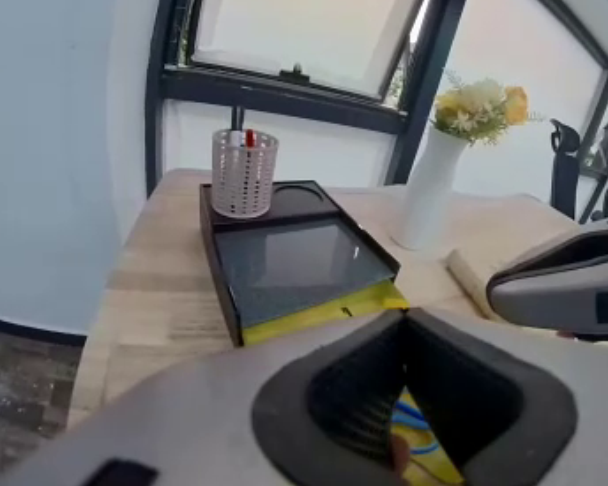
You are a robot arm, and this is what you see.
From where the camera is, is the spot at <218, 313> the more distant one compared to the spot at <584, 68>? No.
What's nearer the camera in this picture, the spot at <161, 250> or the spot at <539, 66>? The spot at <161, 250>.
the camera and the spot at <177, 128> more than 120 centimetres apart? No.
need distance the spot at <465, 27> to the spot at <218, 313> About 126.9 centimetres.
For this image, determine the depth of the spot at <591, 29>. About 60.8 centimetres.
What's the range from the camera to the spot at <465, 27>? About 72.4 centimetres.
